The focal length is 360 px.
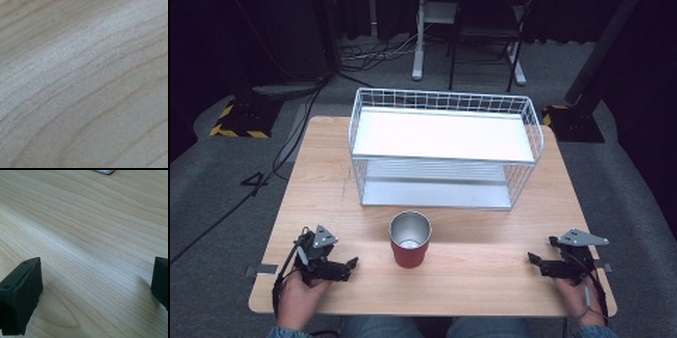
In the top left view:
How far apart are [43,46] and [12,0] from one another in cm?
2.0

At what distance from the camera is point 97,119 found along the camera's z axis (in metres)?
0.101

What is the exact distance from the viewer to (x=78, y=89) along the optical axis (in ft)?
0.344

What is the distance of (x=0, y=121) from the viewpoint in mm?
98

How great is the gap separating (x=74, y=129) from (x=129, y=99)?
0.018 meters

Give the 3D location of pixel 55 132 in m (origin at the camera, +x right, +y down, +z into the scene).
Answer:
(-0.008, 0.014, 0.098)

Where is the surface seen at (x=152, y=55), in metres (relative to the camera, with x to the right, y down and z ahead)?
(0.021, -0.009, 0.112)

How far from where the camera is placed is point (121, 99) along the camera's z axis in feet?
0.344

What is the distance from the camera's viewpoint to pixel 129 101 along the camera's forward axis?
4.13 inches

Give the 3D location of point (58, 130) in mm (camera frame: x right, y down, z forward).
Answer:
(-7, 13, 99)

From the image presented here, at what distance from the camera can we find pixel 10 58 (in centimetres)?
10.7

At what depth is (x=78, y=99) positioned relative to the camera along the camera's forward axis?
0.103 m

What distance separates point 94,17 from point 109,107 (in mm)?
31

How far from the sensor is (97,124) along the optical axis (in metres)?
0.101

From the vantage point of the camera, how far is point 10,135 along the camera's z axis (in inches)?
3.81
